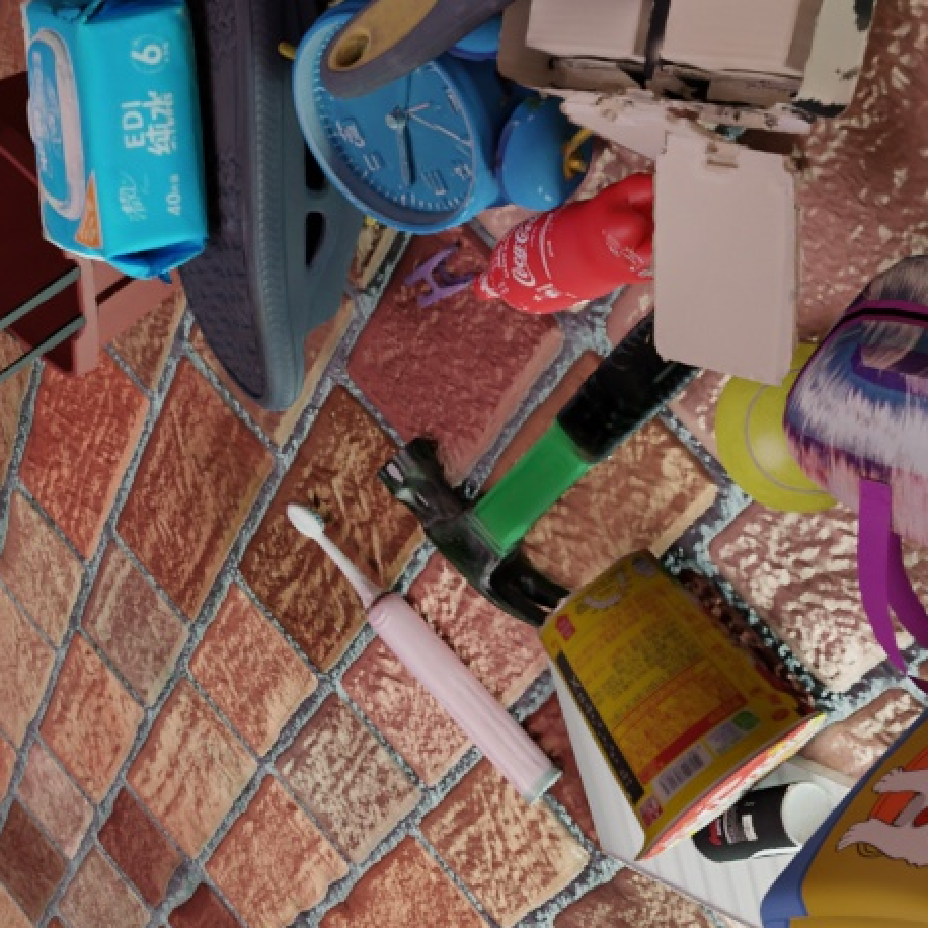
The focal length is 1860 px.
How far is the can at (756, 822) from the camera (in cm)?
88.8
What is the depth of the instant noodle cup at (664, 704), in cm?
85.6
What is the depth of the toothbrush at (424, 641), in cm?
107.2
